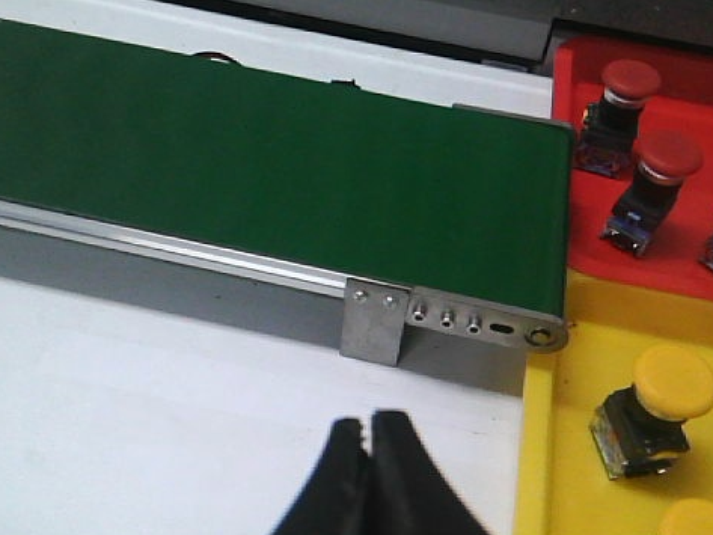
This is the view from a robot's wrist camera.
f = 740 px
Need depth of the spot at x=612, y=269 from the camera. Reply in plain English.
Answer: 43.8 cm, roughly.
Along the viewing direction, how far away is the spot at x=258, y=422? Reply in plain English.
Answer: Approximately 39.5 cm.
whether the spot at x=391, y=149 is farther from the viewer than the spot at x=388, y=528
Answer: Yep
How far away from the viewer does the spot at x=113, y=288 sit? Reply in plain English.
Answer: About 44.6 cm.
How far is the spot at x=133, y=312 from me, looking through this camera? Reply in plain English.
Answer: 43.6 cm from the camera.
I'd like the distance from the camera to the spot at x=466, y=201. Reply in plain English.
Answer: 41.2 cm or so.
